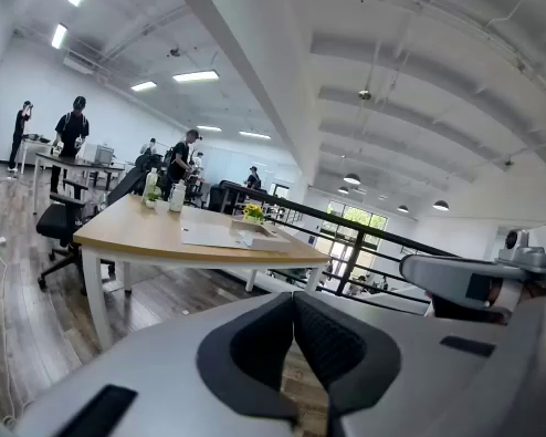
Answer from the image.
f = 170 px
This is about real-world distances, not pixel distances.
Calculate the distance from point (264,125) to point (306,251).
~537 cm
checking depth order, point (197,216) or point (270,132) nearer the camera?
point (197,216)
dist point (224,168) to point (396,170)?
~597 cm
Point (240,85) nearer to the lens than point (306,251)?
no
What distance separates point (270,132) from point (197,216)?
~522 cm
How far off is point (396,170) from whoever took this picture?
~478 cm
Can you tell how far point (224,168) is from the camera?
~555 cm
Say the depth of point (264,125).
~518 cm
